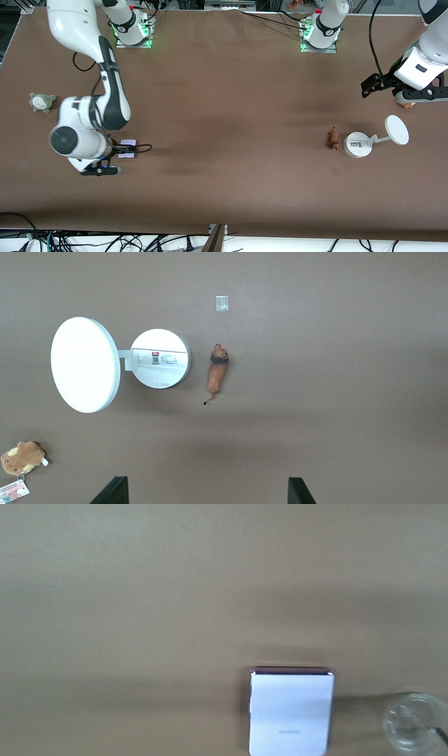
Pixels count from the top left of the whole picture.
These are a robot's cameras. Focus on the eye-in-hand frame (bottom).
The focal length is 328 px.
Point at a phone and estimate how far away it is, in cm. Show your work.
Pixel: (291, 712)
Opposite edges: (248, 712), (331, 712)
Size in the image = 331 - 248 = 83 px
Actual size ≈ 7.7 cm
Distance = focal length × actual size / size in the image = 328 × 7.7 / 83 = 30.4 cm
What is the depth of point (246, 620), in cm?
29.3
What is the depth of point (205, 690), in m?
0.307
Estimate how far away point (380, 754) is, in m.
0.336
